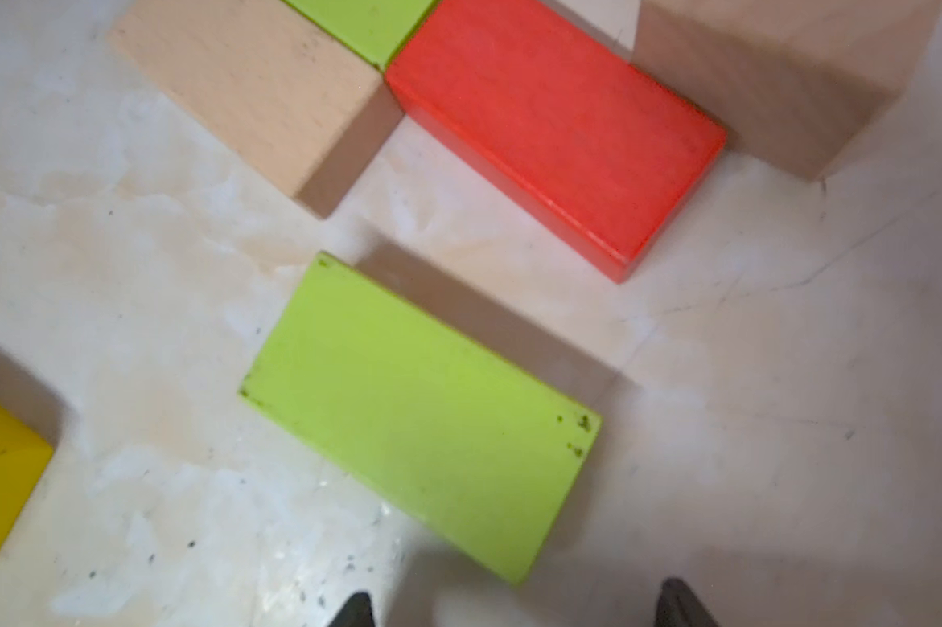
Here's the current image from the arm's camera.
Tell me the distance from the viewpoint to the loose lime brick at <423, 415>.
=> Approximately 9.5 centimetres
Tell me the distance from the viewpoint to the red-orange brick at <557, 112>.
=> Approximately 9.9 centimetres
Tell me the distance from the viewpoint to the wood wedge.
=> Approximately 8.1 centimetres
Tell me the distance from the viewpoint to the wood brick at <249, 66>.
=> Approximately 11.0 centimetres
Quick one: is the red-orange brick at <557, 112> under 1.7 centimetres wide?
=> No
